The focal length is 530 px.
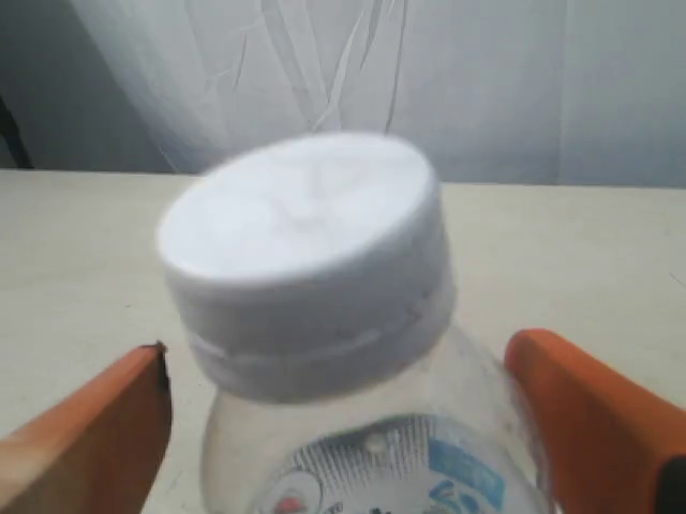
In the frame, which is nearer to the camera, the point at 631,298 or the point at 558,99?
the point at 631,298

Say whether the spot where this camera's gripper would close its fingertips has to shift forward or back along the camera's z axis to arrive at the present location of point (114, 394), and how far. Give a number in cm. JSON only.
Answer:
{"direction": "back", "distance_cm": 3.1}

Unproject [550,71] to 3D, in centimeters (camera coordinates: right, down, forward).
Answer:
(19.7, -15.5, 50.3)

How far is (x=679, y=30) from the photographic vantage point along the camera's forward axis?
17.73 inches

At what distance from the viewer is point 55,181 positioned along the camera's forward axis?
725 mm

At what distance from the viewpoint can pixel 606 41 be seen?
474 millimetres

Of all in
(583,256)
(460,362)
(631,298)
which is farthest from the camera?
(583,256)

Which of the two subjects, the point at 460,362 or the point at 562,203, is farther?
the point at 562,203

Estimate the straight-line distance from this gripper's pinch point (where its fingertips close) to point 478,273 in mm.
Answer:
317

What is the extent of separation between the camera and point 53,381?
1.259 ft

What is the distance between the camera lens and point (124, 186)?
0.675 m

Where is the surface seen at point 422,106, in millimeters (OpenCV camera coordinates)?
(87, -137, 565)

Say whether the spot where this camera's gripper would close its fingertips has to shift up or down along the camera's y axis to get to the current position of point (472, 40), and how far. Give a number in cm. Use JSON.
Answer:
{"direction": "up", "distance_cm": 22.2}

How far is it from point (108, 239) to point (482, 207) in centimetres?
38.4

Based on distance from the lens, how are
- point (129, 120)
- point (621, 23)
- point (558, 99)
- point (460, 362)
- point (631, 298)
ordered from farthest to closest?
point (129, 120) > point (558, 99) > point (621, 23) > point (631, 298) > point (460, 362)

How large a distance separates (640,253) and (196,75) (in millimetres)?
514

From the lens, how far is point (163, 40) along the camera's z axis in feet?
2.091

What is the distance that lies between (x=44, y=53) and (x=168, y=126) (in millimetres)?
209

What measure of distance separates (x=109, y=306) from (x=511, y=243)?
1.133 ft

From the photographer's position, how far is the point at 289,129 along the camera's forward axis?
63.8cm

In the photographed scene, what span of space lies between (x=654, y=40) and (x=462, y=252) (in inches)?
9.81

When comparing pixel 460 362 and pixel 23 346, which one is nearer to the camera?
pixel 460 362

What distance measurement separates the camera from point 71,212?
0.631 m

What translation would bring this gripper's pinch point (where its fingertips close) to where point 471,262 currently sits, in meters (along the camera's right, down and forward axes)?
(0.104, -0.011, 0.312)

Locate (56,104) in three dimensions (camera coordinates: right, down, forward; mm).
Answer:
(-417, -191, 780)

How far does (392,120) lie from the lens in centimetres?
58.4

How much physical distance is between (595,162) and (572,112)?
57mm
